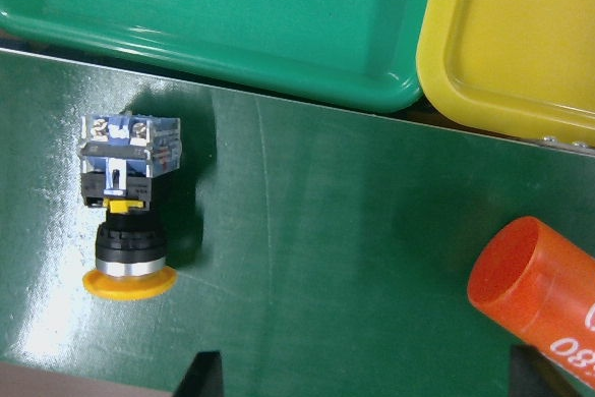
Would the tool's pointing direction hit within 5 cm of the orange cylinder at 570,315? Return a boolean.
false
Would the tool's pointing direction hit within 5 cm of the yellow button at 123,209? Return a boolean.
false
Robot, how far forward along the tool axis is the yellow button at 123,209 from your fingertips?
Approximately 3.6 cm.
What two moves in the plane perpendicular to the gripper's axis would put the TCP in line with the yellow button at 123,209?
Left: 9.4 cm; up: 4.5 cm.
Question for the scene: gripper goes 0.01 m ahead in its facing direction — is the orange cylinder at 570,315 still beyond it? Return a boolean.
true
